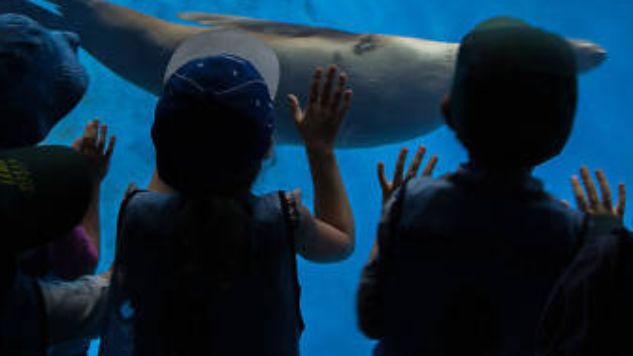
farther from viewpoint the seal near (x=302, y=48) vs the baseball cap near (x=215, y=112)	seal
